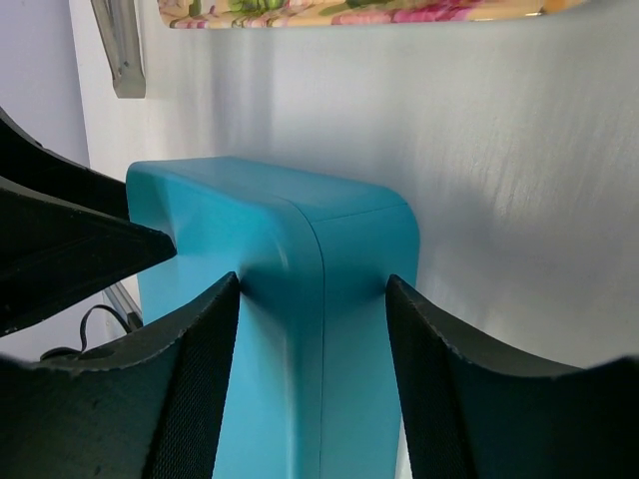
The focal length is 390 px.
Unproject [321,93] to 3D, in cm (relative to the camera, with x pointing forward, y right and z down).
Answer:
(18.8, 0.0, -7.0)

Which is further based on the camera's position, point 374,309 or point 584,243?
point 374,309

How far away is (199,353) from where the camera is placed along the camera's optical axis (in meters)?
0.099

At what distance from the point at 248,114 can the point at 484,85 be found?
153 millimetres

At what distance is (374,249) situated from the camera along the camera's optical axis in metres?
0.138

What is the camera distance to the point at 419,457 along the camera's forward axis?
0.105 meters

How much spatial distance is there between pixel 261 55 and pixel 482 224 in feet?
0.519

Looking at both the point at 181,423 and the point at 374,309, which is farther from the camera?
the point at 374,309

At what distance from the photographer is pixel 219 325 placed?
0.385ft

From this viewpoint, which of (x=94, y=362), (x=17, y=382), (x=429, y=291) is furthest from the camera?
(x=429, y=291)

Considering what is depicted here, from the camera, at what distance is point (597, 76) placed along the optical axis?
104 mm

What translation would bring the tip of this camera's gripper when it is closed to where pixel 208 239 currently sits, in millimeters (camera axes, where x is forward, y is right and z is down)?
(10, -43, -18)

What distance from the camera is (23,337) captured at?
2.283 feet

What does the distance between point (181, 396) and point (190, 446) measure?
0.051ft

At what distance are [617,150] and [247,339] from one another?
0.133m

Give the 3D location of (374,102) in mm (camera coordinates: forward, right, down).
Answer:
(164, 23, -58)

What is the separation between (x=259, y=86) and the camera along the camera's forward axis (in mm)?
227

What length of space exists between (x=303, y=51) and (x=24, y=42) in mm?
594

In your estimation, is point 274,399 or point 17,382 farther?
point 274,399

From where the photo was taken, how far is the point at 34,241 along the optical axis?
6.59 inches

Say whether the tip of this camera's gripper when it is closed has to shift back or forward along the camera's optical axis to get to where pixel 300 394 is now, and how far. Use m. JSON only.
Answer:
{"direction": "back", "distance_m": 0.019}

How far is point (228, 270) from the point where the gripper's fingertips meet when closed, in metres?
0.034

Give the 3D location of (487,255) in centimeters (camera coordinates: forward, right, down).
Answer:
(13.8, 5.9, 0.6)

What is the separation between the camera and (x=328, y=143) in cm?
19.1

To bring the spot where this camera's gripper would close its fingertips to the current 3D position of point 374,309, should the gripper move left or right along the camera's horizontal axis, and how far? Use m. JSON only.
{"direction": "right", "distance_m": 0.023}

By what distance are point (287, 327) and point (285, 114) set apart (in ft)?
0.431

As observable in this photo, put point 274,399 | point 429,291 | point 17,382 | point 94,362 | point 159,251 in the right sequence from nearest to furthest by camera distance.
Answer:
point 17,382 → point 94,362 → point 274,399 → point 429,291 → point 159,251
